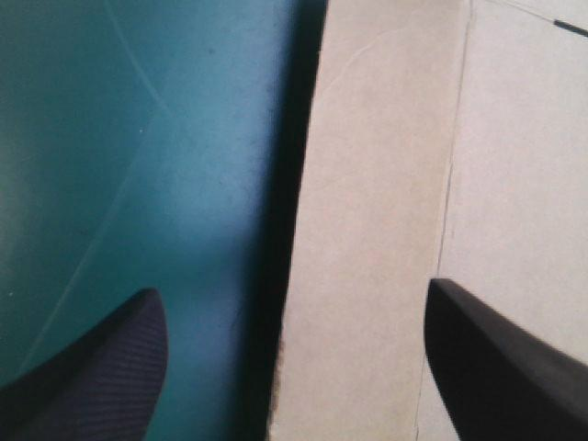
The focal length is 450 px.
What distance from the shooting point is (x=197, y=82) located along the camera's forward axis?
20.7 cm

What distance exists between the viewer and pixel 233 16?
21.4 centimetres

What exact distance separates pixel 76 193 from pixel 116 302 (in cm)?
4.9

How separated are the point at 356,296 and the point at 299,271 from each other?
34mm

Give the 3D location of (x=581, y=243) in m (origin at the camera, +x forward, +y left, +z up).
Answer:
(0.277, -0.175, -0.027)

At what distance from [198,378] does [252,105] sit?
12.8 cm

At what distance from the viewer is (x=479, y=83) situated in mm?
256

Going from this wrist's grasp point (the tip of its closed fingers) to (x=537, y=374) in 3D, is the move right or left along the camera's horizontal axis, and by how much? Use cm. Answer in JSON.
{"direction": "right", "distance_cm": 3.8}

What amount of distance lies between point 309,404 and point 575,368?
16.4 cm

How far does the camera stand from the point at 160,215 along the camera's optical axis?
0.201 meters

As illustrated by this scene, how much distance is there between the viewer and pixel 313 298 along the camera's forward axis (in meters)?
0.221

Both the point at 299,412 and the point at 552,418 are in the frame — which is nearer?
the point at 552,418

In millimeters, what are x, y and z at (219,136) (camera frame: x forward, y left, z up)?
(210, 33, 28)

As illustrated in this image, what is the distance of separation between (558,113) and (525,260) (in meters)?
0.090

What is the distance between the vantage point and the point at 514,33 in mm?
264

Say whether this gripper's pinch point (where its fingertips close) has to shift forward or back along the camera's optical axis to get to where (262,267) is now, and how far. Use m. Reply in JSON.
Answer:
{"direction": "forward", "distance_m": 0.095}

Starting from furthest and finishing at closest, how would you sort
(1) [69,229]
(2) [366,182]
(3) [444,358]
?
(2) [366,182], (1) [69,229], (3) [444,358]

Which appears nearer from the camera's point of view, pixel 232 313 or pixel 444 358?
pixel 444 358

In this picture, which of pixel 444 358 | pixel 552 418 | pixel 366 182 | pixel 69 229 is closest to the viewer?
pixel 552 418

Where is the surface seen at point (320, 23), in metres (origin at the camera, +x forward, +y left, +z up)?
(0.227, -0.015, 0.087)

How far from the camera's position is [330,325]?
8.82 inches

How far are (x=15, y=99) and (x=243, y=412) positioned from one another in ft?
0.549

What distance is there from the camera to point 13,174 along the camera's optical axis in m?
0.183

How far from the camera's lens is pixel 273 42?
21.9cm

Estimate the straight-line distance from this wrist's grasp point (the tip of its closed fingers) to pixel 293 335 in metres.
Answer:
0.103

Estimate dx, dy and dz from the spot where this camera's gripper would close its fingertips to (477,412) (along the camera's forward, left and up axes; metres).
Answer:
(-0.028, -0.036, -0.012)

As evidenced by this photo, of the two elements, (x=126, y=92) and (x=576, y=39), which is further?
(x=576, y=39)
